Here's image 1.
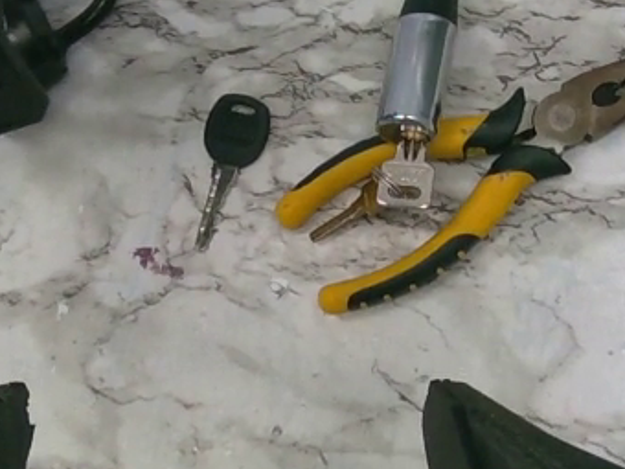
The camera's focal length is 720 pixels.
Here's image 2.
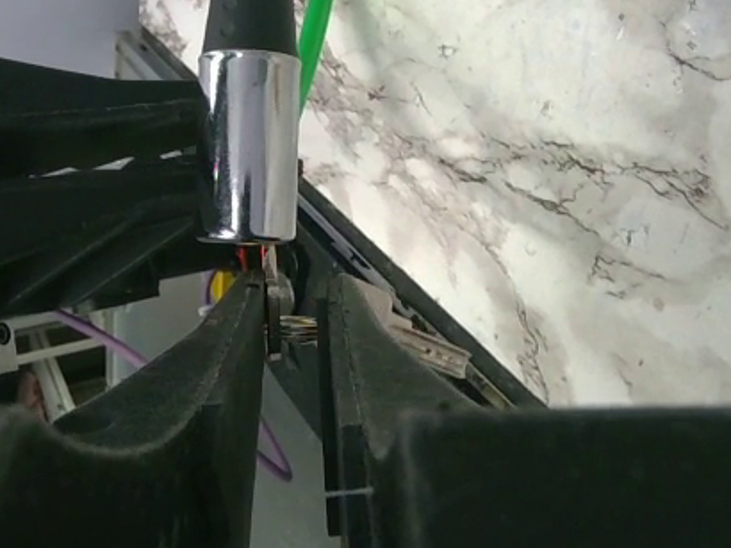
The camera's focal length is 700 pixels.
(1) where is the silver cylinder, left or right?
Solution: Left.
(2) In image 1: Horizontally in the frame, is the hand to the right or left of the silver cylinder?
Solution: Left.
